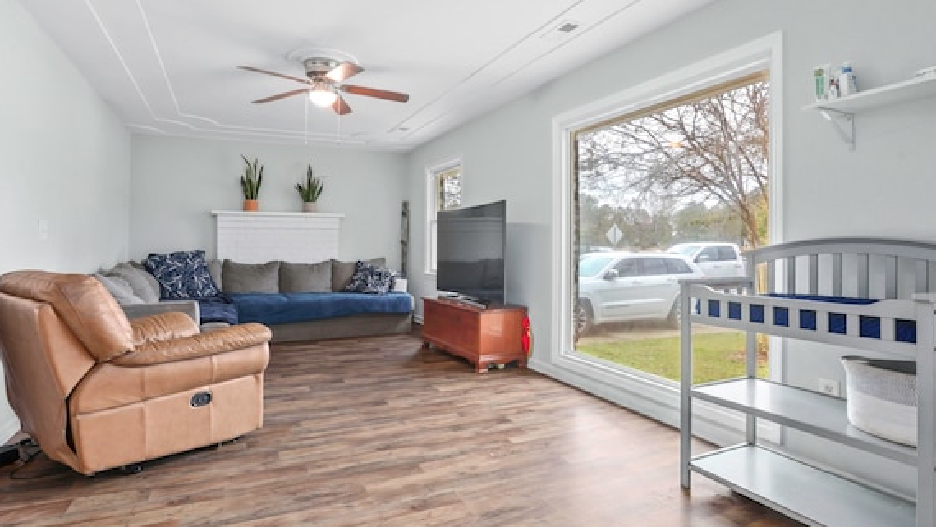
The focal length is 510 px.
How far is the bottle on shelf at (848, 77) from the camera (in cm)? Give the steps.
Edge pixels: (844, 64), (848, 95)
Real size ~ 12.8 cm
Size in pixels = sqrt((848 - 844)**2 + (95 - 64)**2) = 31 px
Distance from the camera = focal length * real size / size in pixels = 510 * 12.8 / 31 = 210.6 cm
